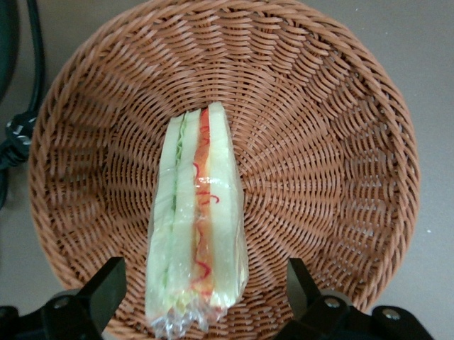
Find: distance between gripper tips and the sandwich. 2.4 cm
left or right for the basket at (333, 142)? right
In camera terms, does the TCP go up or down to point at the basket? up
